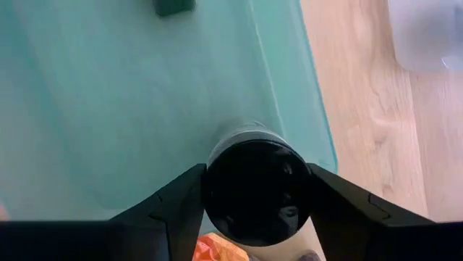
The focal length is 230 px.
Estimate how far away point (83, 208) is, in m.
0.191
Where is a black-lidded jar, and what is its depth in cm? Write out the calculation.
Pixel: (255, 183)
Edge pixels: (216, 227), (293, 150)
Size in pixels = sqrt((293 - 216)^2 + (227 - 150)^2) = 109 px
Real size: about 4.4 cm
Depth = focal length * real size / size in pixels = 230 * 4.4 / 109 = 9.3 cm
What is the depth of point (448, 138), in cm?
23.2
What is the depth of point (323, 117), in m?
0.210
